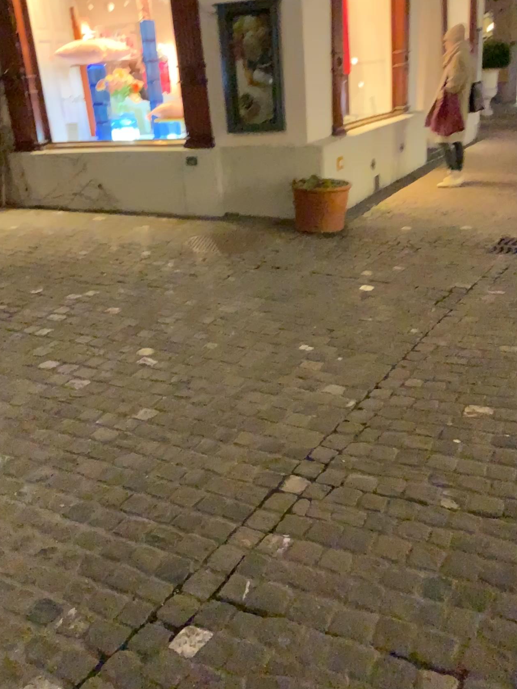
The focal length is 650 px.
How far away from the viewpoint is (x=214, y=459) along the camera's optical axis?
7.98ft

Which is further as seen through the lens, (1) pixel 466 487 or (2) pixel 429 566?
(1) pixel 466 487

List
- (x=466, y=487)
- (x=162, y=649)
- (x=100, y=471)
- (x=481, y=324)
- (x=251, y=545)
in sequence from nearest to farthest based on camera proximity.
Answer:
1. (x=162, y=649)
2. (x=251, y=545)
3. (x=466, y=487)
4. (x=100, y=471)
5. (x=481, y=324)

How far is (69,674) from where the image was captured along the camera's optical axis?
1.59 meters

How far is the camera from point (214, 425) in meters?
2.66

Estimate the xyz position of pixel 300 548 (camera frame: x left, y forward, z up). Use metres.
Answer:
(-0.13, 1.96, -0.61)

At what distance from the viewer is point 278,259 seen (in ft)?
15.5

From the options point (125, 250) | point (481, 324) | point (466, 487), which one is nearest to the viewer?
point (466, 487)

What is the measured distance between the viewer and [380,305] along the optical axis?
3847 millimetres

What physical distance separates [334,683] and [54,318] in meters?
2.85

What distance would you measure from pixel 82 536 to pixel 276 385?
119 cm

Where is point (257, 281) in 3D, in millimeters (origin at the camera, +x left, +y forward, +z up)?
(7, 4320, 421)

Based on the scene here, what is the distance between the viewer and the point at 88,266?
15.5 ft

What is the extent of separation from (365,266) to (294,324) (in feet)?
3.78

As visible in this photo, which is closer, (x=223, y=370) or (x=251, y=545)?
(x=251, y=545)

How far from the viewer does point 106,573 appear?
1908 mm

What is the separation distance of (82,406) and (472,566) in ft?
5.65

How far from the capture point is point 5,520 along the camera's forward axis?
2.13m

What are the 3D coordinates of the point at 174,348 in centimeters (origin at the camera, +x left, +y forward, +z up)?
(43, 336, -2)

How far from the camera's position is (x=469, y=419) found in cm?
257

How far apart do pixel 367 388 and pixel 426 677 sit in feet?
4.97

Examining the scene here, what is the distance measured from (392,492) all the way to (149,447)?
93cm

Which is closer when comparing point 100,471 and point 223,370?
point 100,471
